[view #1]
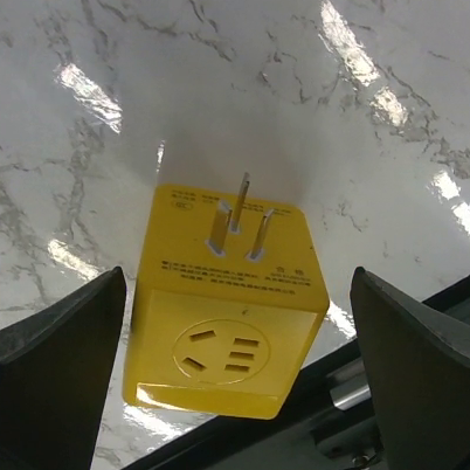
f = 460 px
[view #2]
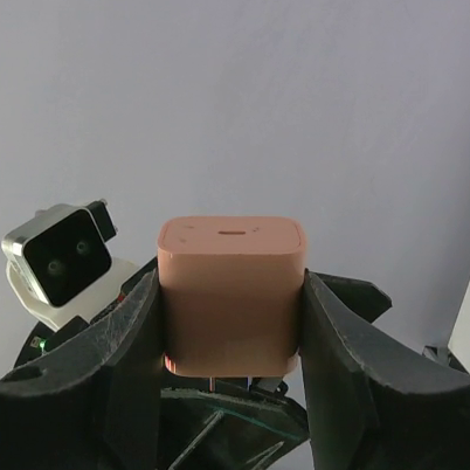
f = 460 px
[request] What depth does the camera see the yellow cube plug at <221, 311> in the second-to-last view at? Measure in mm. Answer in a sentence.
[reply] Looking through the camera, the yellow cube plug at <221, 311> in the second-to-last view is about 132 mm away.
